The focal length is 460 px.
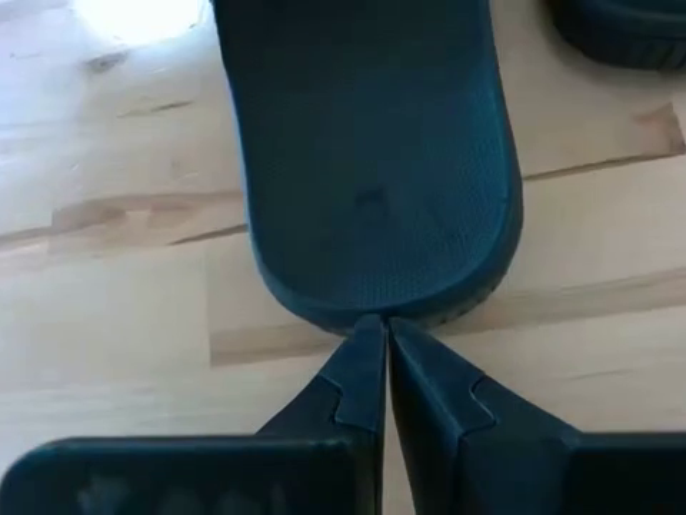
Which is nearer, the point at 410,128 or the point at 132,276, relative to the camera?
the point at 410,128

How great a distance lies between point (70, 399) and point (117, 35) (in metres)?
0.149

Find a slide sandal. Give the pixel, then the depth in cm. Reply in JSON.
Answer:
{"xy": [369, 158], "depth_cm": 13.7}

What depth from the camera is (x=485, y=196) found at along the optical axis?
12.6cm

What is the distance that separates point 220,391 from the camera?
15.1cm

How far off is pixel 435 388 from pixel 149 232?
0.135 m

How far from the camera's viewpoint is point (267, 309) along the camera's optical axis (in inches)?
6.10

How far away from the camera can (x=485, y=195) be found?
126mm

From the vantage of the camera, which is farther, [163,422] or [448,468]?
[163,422]

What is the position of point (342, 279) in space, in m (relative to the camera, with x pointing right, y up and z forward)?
(0.000, -0.006, 0.129)

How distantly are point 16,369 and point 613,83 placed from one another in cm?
22.8

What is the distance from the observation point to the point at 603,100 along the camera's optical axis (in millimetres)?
147

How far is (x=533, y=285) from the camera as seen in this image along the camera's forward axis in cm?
13.8

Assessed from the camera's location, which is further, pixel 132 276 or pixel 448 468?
pixel 132 276

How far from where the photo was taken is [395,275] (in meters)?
0.125

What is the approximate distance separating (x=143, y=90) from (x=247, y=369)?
12.1cm

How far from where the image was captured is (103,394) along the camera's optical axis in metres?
0.160

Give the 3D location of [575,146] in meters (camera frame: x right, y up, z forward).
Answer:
(0.073, 0.035, 0.146)
